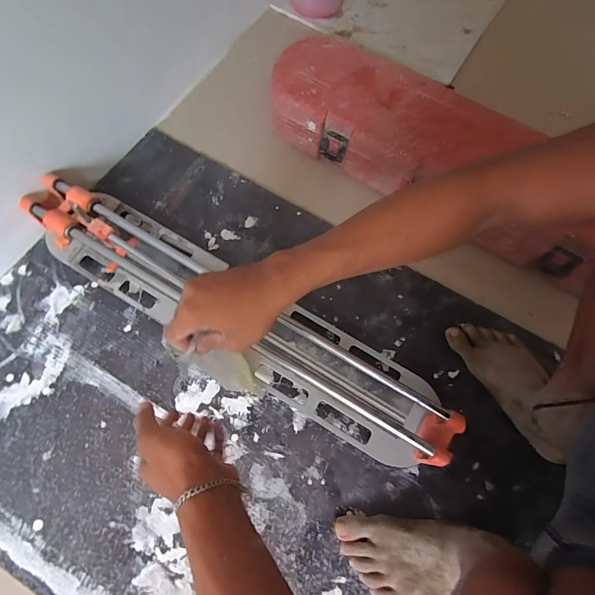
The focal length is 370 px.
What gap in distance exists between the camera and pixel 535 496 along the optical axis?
563 millimetres

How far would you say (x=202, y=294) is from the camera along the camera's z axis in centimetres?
36.3

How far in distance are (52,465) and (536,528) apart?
732 millimetres

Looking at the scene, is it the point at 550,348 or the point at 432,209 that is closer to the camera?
the point at 432,209

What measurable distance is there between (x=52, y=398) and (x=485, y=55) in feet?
5.754

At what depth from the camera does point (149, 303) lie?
64.1 centimetres

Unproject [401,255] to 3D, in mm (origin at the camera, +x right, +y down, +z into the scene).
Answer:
(107, -44, 382)

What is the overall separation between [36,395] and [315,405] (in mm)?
446

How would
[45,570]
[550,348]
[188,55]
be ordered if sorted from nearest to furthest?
[45,570]
[550,348]
[188,55]

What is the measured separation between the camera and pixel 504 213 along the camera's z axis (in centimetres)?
35.1

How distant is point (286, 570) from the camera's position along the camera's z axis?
0.526 meters

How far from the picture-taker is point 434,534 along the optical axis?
0.506 m

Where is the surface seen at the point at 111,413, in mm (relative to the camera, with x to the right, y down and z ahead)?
(-296, 184, 587)

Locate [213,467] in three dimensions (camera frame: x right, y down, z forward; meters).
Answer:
(-0.076, 0.153, 0.332)

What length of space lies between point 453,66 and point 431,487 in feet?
3.158

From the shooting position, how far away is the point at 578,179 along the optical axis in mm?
302

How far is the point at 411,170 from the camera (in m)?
0.658

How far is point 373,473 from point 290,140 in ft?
2.076

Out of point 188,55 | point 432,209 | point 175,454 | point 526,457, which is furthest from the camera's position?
point 188,55

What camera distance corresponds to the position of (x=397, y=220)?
36.9 centimetres

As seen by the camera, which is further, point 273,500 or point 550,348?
point 550,348

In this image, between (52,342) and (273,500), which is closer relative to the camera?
(273,500)

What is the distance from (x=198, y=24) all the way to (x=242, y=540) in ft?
3.713
